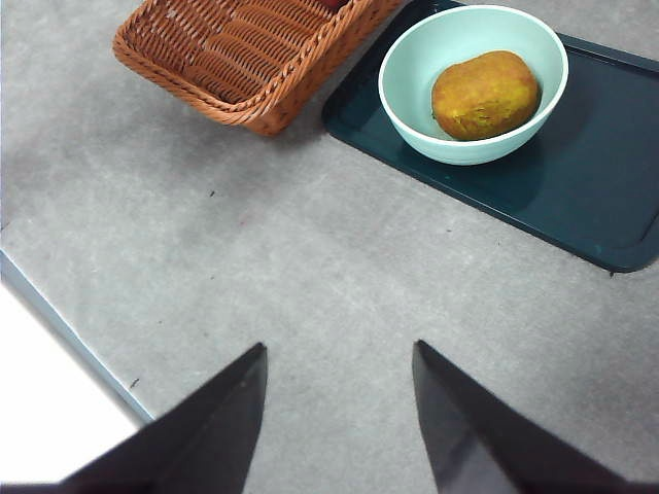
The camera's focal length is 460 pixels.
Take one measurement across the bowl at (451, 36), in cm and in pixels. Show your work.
Actual span ≈ 11.7 cm
Edge pixels: (396, 128), (554, 33)
Span in pixels = √((554 - 396)² + (128 - 33)²) = 184 px
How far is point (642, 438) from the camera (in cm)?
25.0
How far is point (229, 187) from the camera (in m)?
0.387
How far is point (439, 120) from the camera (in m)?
0.331
